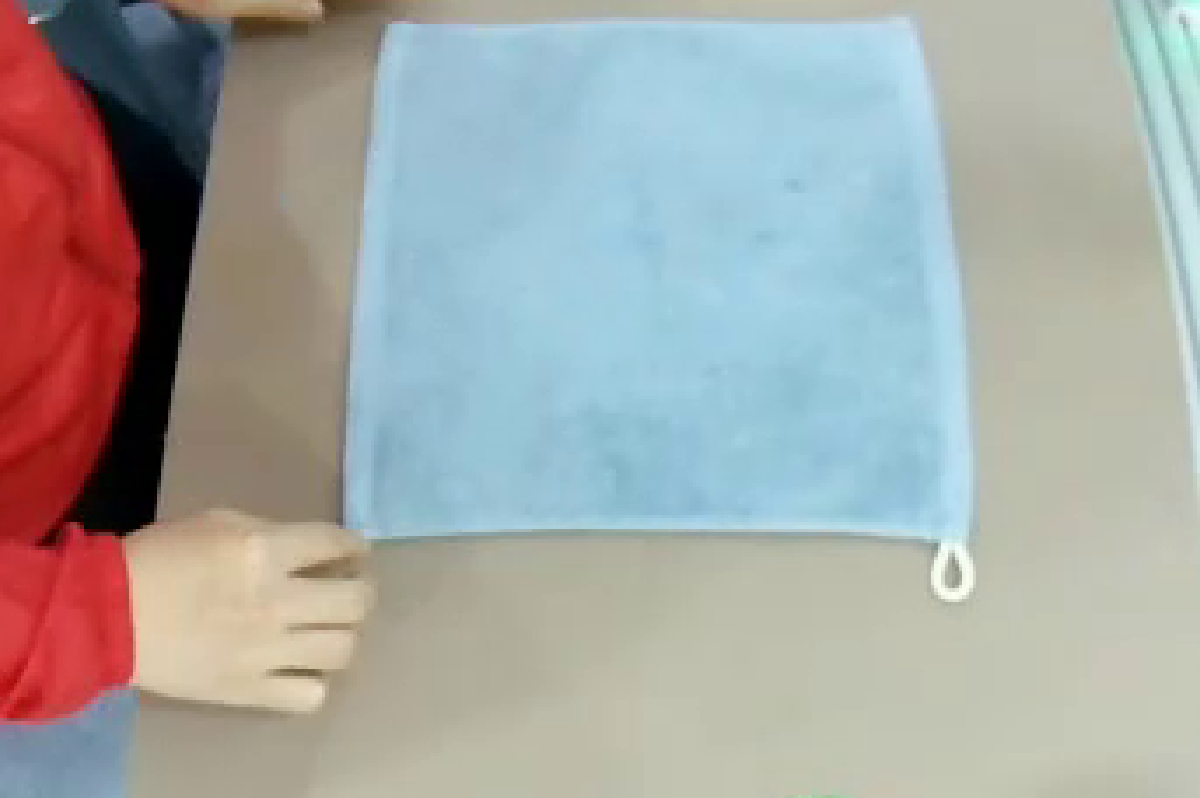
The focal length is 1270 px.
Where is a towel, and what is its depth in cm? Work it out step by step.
Location: (659, 281)
Endpoints: (355, 287), (960, 287)
Span in pixels = 960 - 355 = 605 px
Physical span ≈ 35.8 cm
Distance from the camera = focal length · physical span / span in pixels = 1270 · 35.8 / 605 = 75.2 cm
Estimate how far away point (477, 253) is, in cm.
74.2
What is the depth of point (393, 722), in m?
0.668
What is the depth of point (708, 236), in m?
0.719
